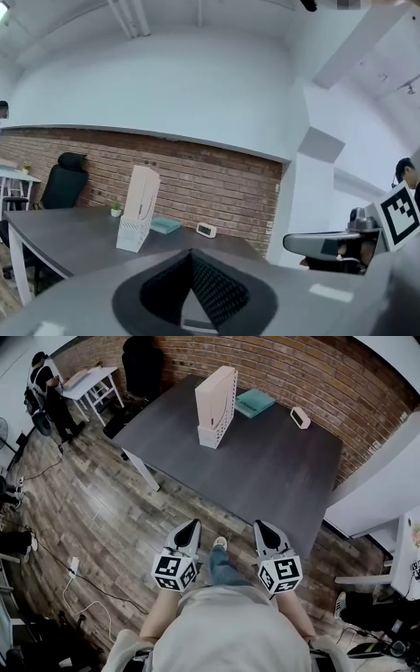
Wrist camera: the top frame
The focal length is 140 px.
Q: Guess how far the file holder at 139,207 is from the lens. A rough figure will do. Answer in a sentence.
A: The camera is separated from the file holder at 139,207 by 44 centimetres.
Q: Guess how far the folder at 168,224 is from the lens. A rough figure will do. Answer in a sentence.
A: The camera is separated from the folder at 168,224 by 79 centimetres.
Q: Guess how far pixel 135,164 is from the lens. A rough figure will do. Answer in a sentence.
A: The camera is separated from pixel 135,164 by 105 centimetres.
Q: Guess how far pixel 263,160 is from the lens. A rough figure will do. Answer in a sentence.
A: The camera is separated from pixel 263,160 by 116 centimetres.
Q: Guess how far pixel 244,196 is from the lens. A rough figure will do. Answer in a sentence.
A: The camera is separated from pixel 244,196 by 108 centimetres.
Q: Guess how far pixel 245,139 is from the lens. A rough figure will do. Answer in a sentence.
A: The camera is separated from pixel 245,139 by 103 centimetres.
